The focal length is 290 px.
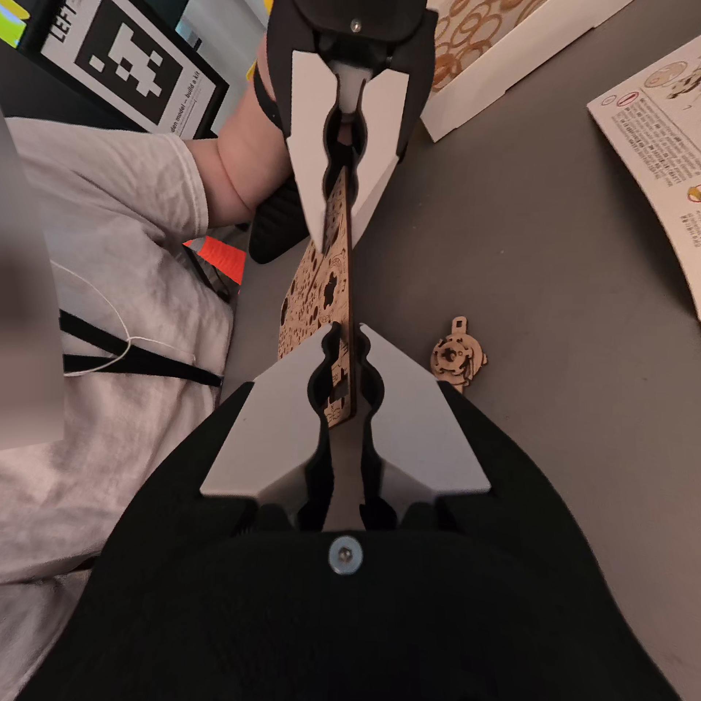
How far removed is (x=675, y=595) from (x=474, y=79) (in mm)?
304

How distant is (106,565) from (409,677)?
0.175ft

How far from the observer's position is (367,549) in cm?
5.1

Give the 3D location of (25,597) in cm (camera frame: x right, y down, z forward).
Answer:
(-22.9, 17.5, 20.7)

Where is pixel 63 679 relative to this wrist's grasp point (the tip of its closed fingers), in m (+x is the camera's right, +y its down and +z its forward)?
(-0.038, 0.059, -0.112)

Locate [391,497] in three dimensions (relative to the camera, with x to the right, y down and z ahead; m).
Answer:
(0.010, 0.036, 0.072)

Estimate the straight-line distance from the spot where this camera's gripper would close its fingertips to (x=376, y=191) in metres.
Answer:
0.090

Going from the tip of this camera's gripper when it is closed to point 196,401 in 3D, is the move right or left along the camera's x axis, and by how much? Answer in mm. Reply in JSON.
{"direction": "left", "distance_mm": 183}

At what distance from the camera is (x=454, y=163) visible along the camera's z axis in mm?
235

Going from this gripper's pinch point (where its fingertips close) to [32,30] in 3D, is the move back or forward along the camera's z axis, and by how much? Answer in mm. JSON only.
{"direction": "forward", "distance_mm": 385}

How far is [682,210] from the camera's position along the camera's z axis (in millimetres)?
122

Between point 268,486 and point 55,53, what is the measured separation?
0.953 m

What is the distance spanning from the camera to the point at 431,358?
0.594ft

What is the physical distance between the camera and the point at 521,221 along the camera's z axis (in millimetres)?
184

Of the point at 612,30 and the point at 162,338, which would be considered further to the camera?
the point at 162,338

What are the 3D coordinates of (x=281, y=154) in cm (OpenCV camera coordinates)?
(-8.1, -23.2, 34.7)

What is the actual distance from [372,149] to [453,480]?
0.182 m

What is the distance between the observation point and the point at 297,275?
0.258 metres

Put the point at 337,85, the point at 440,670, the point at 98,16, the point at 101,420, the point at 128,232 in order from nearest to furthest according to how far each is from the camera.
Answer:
the point at 440,670
the point at 337,85
the point at 101,420
the point at 128,232
the point at 98,16

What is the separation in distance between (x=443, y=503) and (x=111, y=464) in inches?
13.19

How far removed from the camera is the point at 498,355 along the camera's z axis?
0.554 feet

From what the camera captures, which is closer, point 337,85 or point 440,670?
point 440,670

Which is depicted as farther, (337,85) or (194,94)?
(194,94)

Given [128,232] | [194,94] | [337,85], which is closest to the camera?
[337,85]

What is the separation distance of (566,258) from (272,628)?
19.7 cm

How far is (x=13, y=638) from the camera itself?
7.49 inches

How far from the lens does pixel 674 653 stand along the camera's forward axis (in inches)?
3.98
